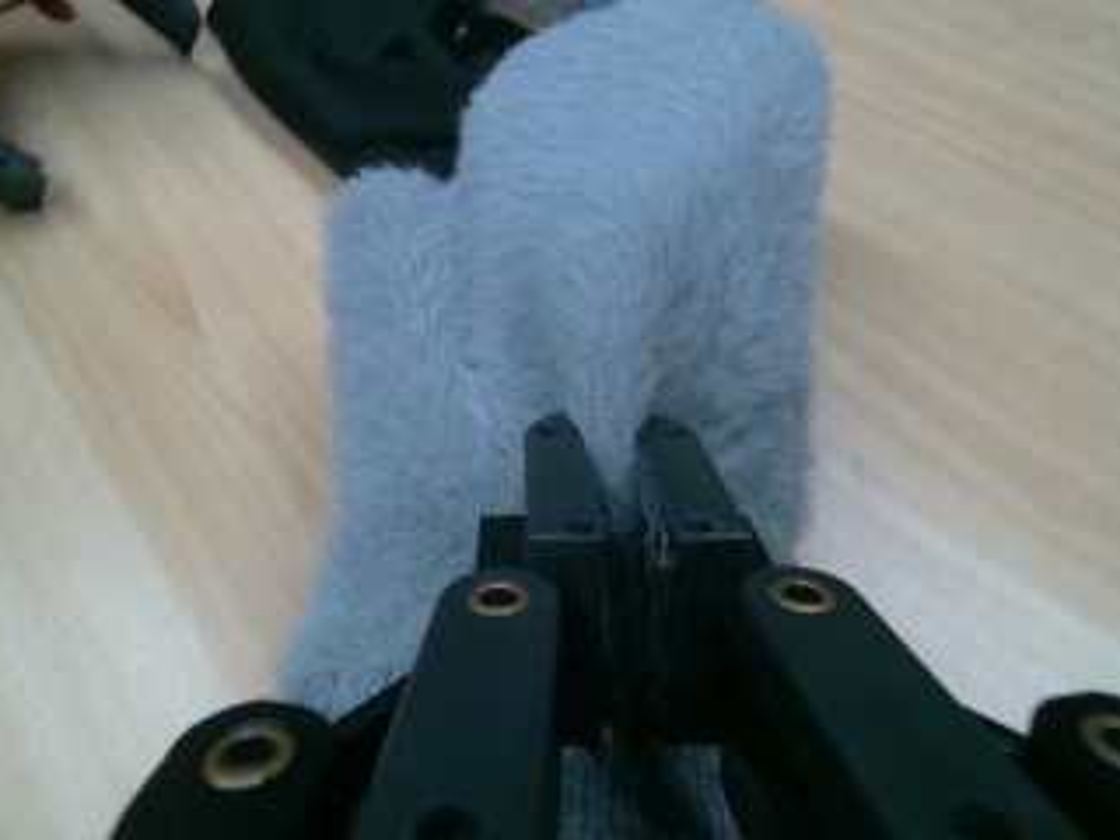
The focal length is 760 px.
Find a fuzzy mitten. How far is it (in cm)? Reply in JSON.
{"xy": [624, 264], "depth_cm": 11.7}
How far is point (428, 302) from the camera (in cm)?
14.9
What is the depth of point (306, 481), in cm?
18.7
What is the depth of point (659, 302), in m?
0.121
